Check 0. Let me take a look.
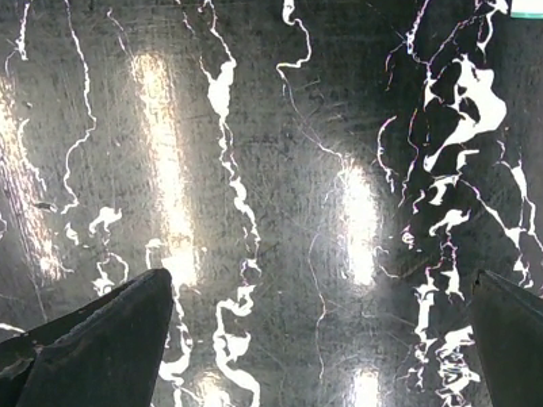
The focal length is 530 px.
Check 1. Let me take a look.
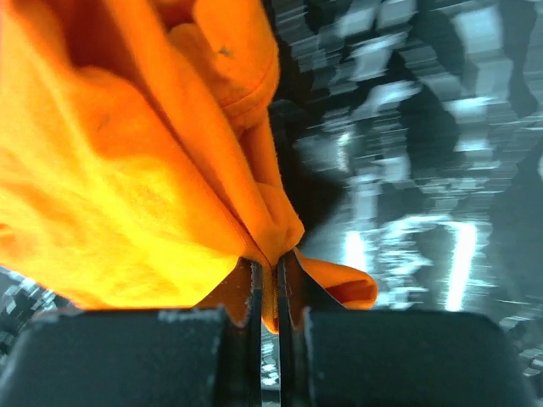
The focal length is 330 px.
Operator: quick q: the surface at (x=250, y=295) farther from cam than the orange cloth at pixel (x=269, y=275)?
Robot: no
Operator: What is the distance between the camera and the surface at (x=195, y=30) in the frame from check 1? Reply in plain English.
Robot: Estimated at 12.1 centimeters.
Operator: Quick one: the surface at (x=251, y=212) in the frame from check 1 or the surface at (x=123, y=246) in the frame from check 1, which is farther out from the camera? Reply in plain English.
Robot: It's the surface at (x=123, y=246) in the frame from check 1.
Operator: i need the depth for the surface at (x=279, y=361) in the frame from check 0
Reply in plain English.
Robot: I'd estimate 33.0 centimeters.
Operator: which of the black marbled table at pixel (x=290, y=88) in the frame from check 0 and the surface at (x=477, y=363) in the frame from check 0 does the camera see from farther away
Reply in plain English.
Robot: The surface at (x=477, y=363) in the frame from check 0 is further away.
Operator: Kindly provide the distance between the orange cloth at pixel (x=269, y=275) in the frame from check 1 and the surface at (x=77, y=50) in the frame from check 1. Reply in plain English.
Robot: Looks like 11.0 centimeters.
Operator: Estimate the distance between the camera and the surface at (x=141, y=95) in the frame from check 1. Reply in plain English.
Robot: I'd say 12.1 centimeters.
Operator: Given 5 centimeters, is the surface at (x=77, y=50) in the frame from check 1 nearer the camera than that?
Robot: no
